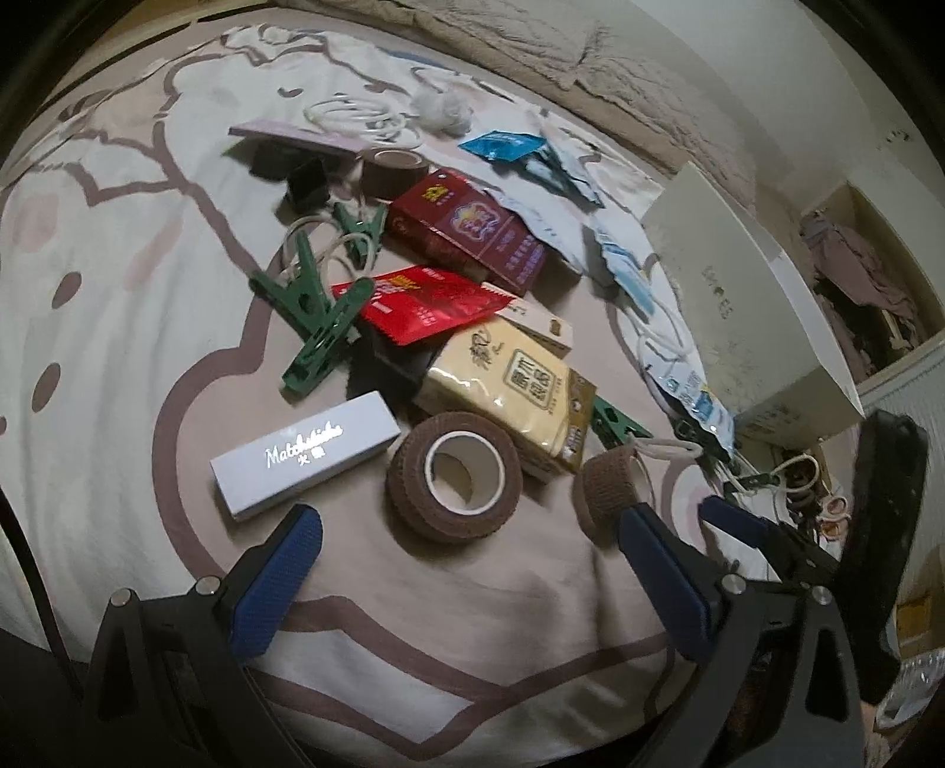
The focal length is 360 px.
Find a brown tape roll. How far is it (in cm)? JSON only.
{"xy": [471, 438], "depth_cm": 12.9}
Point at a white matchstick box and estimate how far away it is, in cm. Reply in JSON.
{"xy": [260, 473], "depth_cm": 9.7}
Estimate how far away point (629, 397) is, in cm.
22.0
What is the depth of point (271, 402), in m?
0.124
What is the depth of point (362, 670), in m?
0.099
